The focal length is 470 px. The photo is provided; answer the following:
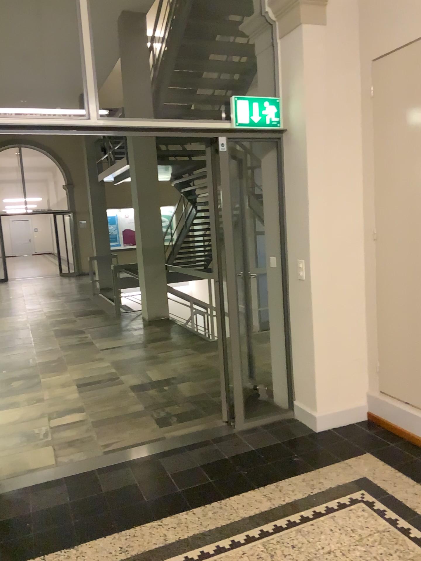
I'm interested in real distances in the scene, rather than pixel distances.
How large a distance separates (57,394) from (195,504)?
7.40 ft

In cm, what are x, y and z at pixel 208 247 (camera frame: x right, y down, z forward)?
(-1, -20, 345)

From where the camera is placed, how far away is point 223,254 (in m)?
3.37

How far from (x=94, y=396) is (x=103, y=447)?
1016 millimetres

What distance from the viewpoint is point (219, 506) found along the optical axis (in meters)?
2.50

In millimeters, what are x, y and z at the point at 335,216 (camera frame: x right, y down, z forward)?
(883, -403, 3266)

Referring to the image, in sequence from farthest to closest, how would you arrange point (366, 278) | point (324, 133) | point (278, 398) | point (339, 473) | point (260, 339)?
point (260, 339) > point (278, 398) > point (366, 278) > point (324, 133) > point (339, 473)

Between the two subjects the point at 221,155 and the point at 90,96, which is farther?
the point at 221,155

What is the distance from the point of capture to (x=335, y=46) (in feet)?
10.2

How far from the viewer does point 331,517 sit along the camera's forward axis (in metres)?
2.36

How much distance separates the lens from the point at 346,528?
7.46 ft

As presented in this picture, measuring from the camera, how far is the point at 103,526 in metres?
2.40

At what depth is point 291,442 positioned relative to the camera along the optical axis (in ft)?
10.3

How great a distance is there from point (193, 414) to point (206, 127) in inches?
87.0

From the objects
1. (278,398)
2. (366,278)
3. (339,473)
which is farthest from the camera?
(278,398)

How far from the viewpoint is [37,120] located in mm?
2734

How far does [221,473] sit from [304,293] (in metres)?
1.31

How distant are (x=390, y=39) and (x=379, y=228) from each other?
47.0 inches

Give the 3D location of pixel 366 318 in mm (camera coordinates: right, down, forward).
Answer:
(1144, 317, 3402)

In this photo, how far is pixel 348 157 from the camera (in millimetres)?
3258

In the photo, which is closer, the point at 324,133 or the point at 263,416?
the point at 324,133

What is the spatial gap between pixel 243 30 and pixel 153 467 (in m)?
3.17

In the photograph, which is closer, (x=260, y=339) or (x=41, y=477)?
(x=41, y=477)
